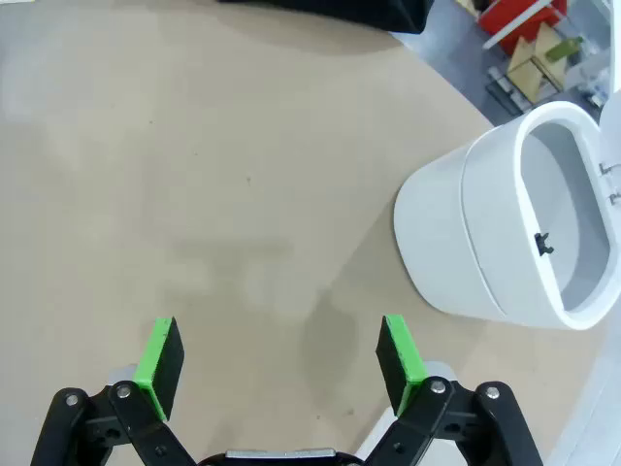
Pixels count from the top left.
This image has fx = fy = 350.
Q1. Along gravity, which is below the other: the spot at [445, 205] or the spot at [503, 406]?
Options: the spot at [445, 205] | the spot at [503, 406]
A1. the spot at [445, 205]

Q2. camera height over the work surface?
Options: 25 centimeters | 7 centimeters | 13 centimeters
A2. 25 centimeters

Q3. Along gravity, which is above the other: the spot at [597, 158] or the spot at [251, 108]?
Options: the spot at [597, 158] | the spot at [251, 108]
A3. the spot at [597, 158]

